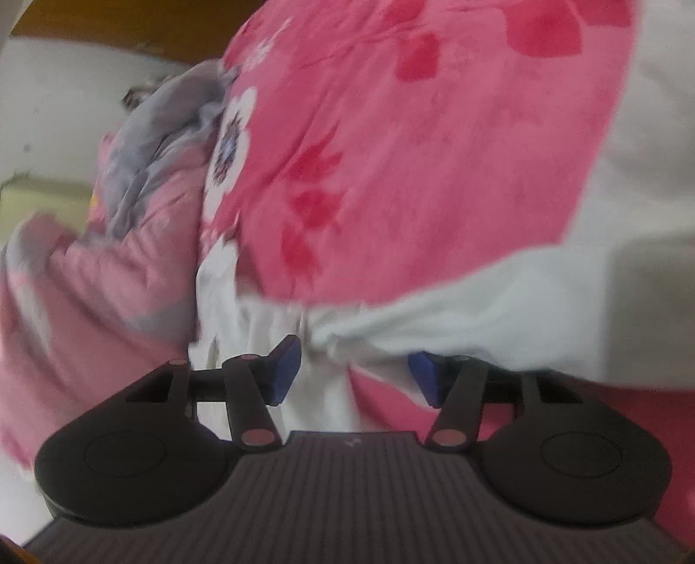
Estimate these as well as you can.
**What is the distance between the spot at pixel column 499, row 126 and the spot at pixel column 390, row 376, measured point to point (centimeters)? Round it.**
12cm

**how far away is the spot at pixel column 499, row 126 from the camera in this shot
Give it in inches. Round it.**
5in

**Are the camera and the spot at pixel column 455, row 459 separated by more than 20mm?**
Yep

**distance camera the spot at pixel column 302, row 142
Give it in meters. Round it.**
0.26m

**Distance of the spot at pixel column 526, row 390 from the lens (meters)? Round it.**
0.07m

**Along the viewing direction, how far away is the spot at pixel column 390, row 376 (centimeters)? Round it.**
13cm

